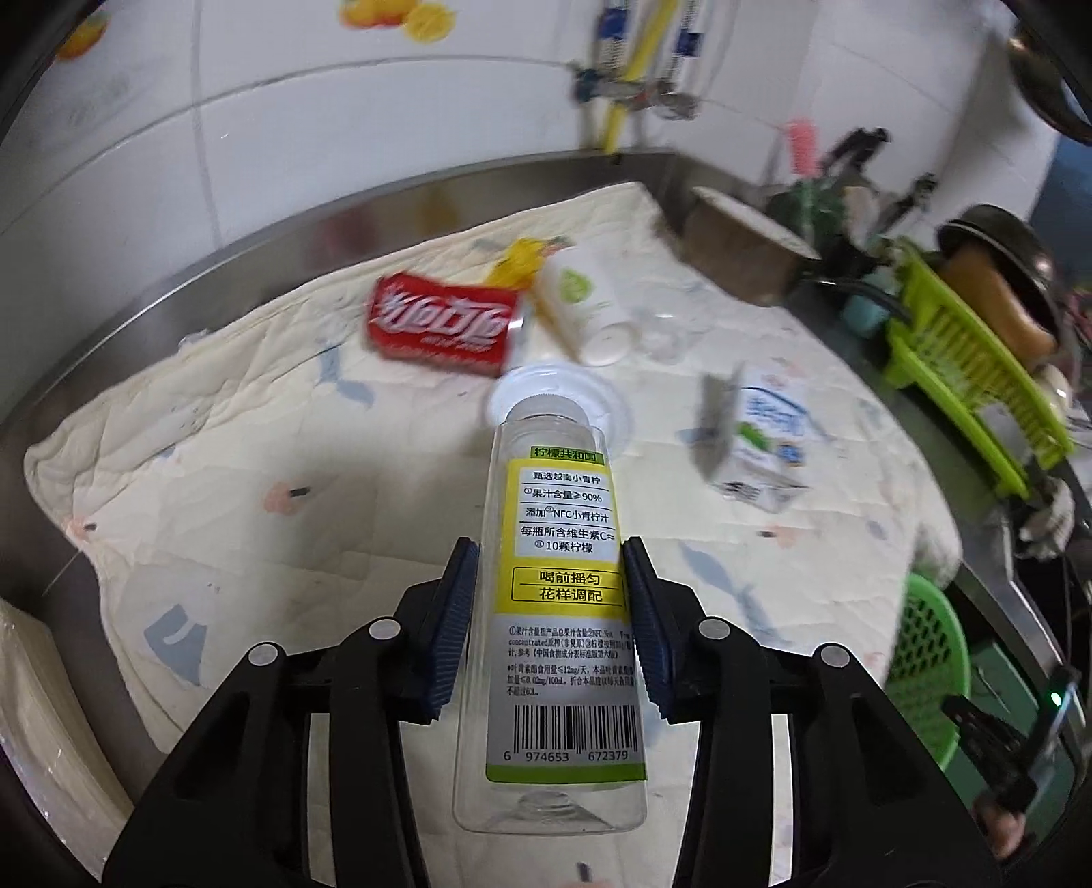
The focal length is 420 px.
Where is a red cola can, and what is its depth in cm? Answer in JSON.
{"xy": [418, 319], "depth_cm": 25.9}
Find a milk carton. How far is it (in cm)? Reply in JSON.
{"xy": [764, 417], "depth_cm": 27.4}
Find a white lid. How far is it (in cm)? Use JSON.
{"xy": [540, 405], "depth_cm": 16.9}
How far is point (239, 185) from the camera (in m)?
0.176
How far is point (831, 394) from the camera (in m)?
0.384
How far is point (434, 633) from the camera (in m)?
0.077
